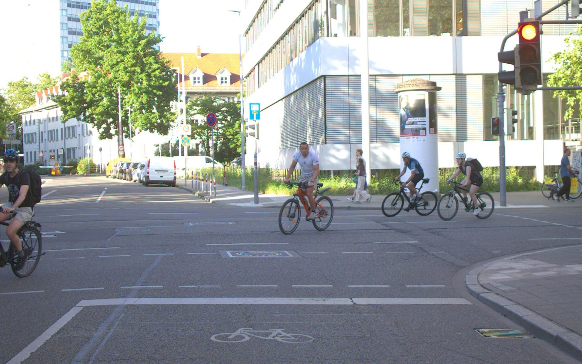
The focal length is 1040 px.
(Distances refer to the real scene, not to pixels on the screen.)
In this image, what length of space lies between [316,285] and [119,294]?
8.08 ft

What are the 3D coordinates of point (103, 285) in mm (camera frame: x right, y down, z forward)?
(-2319, 1338, 13001)

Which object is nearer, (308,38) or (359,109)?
(359,109)

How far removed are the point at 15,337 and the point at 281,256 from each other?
7.32m

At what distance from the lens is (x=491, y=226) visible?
895 inches

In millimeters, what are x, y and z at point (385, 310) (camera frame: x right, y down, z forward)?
(1022, 1387, 10971)

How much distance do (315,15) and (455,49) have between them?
8927mm

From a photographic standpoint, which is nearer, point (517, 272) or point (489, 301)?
point (489, 301)

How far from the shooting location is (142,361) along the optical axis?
26.6ft

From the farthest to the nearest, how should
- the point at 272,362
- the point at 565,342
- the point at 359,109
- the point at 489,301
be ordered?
the point at 359,109
the point at 489,301
the point at 565,342
the point at 272,362

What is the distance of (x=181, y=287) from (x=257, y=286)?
93cm

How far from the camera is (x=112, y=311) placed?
1074 centimetres

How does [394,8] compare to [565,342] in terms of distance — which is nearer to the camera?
[565,342]

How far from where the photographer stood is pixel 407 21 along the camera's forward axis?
52.1 meters

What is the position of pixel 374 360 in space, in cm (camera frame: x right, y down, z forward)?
(68, 143, 822)

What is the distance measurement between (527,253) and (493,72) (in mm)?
31682

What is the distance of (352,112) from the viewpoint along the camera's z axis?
4713cm

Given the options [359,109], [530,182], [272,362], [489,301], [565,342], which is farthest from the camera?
[359,109]

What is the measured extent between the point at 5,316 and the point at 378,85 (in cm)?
3357

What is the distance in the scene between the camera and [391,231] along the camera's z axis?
21384 mm

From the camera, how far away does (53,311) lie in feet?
35.8

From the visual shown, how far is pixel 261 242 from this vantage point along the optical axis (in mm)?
19044

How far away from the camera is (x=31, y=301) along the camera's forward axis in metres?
11.8
